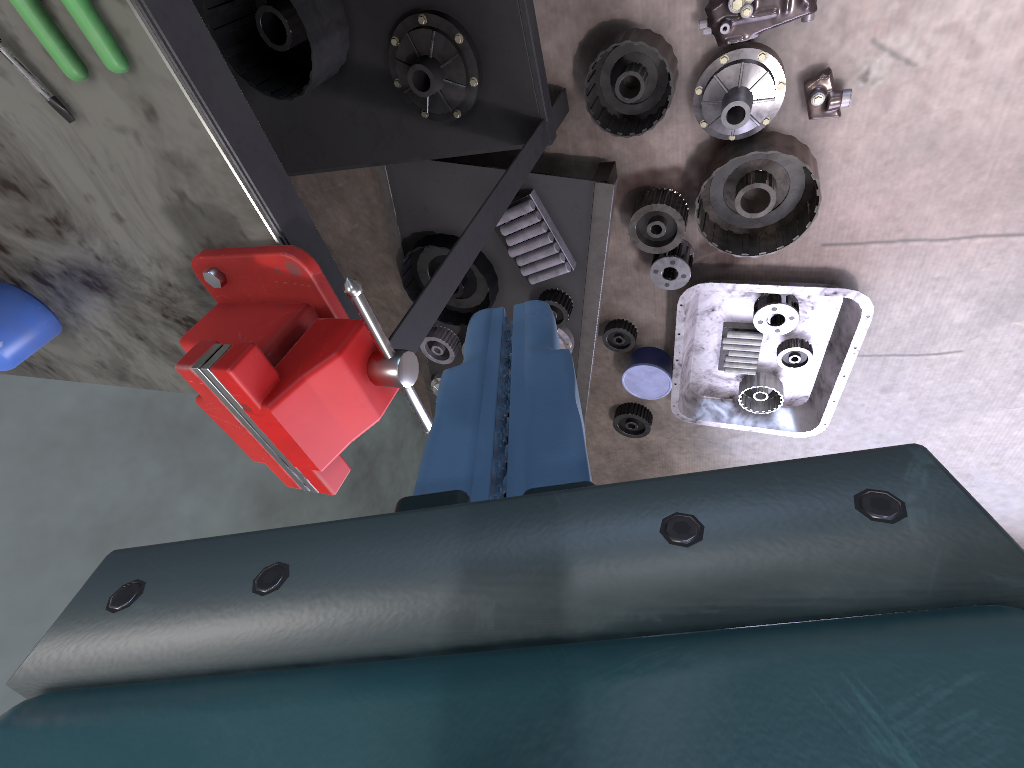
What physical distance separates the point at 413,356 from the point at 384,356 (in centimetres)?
2.3

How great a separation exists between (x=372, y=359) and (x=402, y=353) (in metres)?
0.024

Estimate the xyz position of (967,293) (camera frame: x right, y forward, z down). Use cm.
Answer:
(94.1, 106.7, -18.7)

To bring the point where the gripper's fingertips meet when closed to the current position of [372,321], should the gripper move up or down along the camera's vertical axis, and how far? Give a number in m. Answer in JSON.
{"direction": "up", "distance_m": 0.029}

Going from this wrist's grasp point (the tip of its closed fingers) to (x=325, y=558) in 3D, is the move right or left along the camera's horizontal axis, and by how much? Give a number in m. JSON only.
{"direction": "left", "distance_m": 0.025}

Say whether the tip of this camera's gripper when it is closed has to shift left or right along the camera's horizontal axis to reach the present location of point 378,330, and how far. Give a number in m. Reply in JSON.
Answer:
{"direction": "left", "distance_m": 0.096}

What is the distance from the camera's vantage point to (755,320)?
3.971 feet

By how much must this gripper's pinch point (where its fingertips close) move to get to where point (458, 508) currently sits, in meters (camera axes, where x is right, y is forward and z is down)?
(-0.008, -0.084, 0.031)

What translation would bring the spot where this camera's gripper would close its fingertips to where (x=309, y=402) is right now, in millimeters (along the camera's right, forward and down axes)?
(-143, 211, 28)

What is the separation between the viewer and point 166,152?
1.226ft

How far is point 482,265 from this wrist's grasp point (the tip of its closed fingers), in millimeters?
1130

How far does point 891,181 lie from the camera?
3.165ft

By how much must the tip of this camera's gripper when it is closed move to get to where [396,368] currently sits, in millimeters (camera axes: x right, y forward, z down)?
(-86, 228, 3)

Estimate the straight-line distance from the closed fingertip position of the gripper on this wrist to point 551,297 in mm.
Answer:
1129

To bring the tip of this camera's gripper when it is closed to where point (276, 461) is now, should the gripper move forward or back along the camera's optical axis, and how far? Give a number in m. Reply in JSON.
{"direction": "forward", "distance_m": 0.250}

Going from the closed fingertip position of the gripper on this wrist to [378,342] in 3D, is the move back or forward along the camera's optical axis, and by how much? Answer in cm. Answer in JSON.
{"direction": "forward", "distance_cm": 22.1}

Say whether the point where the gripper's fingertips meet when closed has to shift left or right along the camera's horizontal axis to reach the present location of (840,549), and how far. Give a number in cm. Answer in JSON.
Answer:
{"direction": "right", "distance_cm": 3.2}

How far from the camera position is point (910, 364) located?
4.022 ft

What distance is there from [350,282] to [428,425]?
145 millimetres

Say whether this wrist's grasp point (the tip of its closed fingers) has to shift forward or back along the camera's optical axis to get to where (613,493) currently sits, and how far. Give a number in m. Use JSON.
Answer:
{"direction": "back", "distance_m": 0.088}
